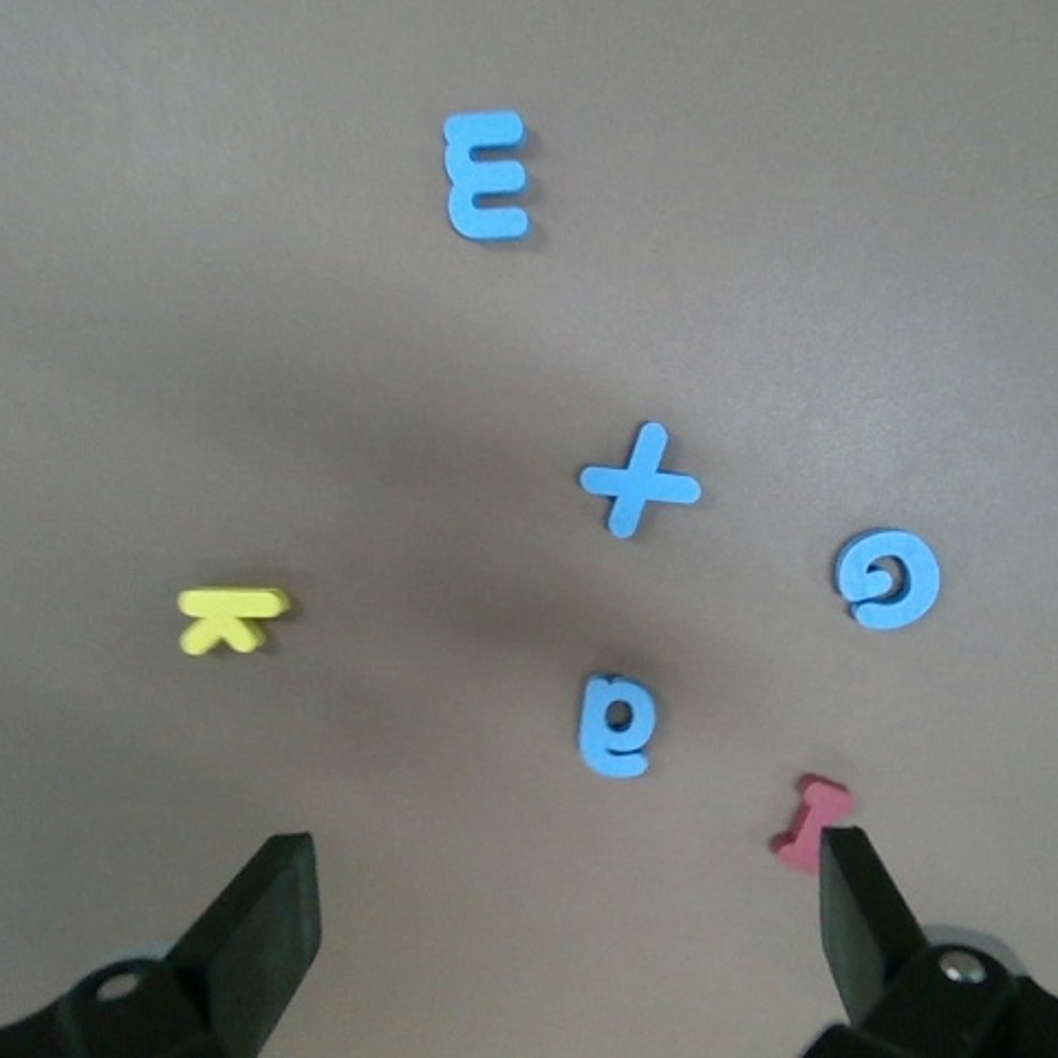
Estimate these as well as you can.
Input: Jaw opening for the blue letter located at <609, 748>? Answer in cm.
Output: Approx. 2.5 centimeters
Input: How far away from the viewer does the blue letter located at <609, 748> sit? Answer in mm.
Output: Approx. 286 millimeters
